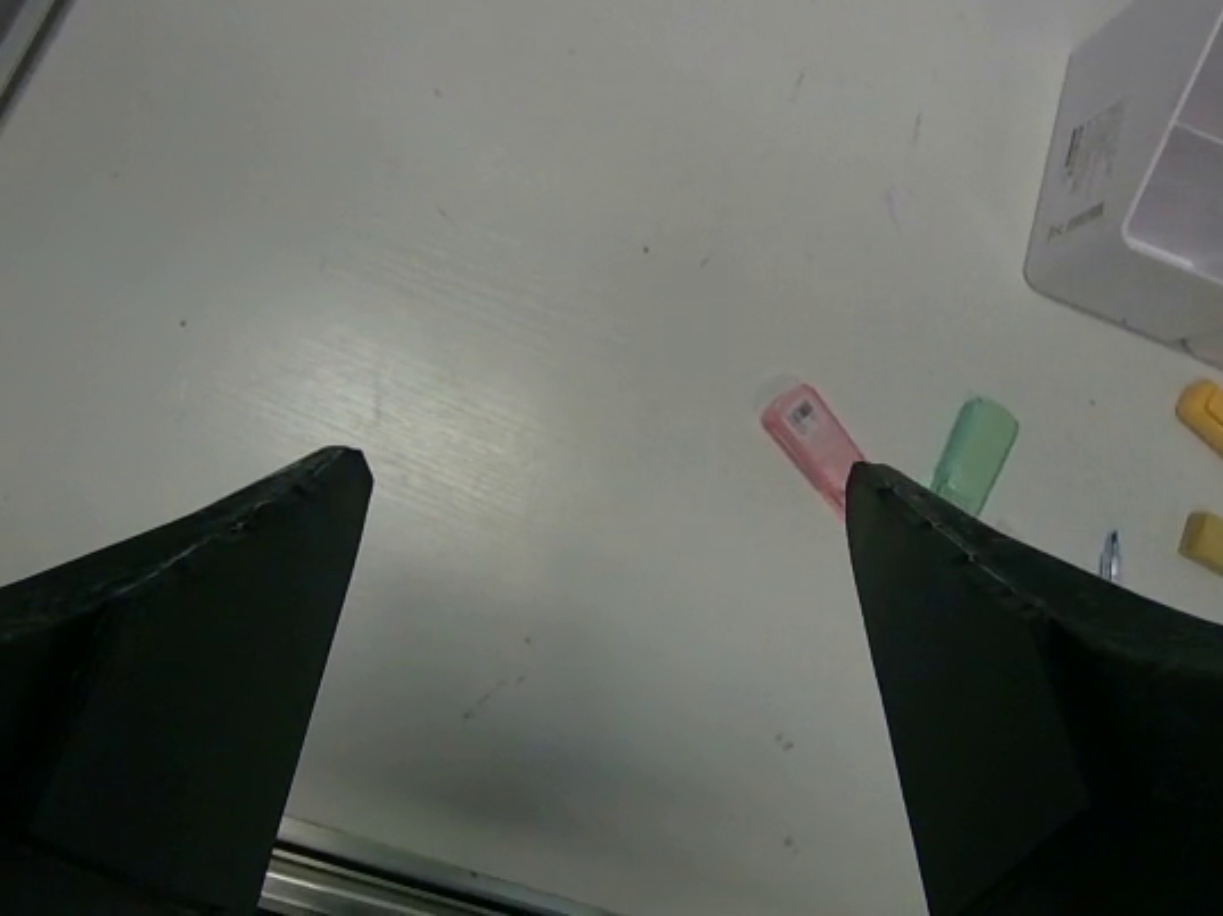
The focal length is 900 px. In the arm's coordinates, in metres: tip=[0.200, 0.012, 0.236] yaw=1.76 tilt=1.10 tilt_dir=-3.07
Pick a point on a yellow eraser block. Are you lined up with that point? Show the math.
Yellow eraser block: pixel (1215, 542)
Spot straight below the gripper: (499, 529)
Offset right in the image ≈ 0.338 m
Offset up in the image ≈ -0.001 m
Image right, in the arm's axes = (cos(yaw), sin(yaw)) = (cos(1.76), sin(1.76)) = (-0.188, 0.982)
Image up, in the arm's axes = (-sin(yaw), cos(yaw)) = (-0.982, -0.188)
Move = offset right * image right + offset up * image up = 0.338 * (-0.188, 0.982) + (-0.001) * (-0.982, -0.188) = (-0.063, 0.332) m
New position = tip + move = (0.200, 0.012) + (-0.063, 0.332) = (0.137, 0.344) m
Length of the move = sqrt((-0.063)^2 + 0.332^2) = 0.338 m
Lined up (within 0.02 m)? 0.338 >= 0.02, so no
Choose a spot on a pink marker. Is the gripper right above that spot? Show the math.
Pink marker: pixel (801, 421)
Spot straight below the gripper: (499, 529)
Offset right in the image ≈ 0.127 m
Offset up in the image ≈ 0.049 m
Image right, in the arm's axes = (cos(yaw), sin(yaw)) = (cos(1.76), sin(1.76)) = (-0.188, 0.982)
Image up, in the arm's axes = (-sin(yaw), cos(yaw)) = (-0.982, -0.188)
Move = offset right * image right + offset up * image up = 0.127 * (-0.188, 0.982) + 0.049 * (-0.982, -0.188) = (-0.072, 0.116) m
New position = tip + move = (0.200, 0.012) + (-0.072, 0.116) = (0.128, 0.128) m
Length of the move = sqrt((-0.072)^2 + 0.116^2) = 0.137 m
Lined up (within 0.02 m)? 0.137 >= 0.02, so no
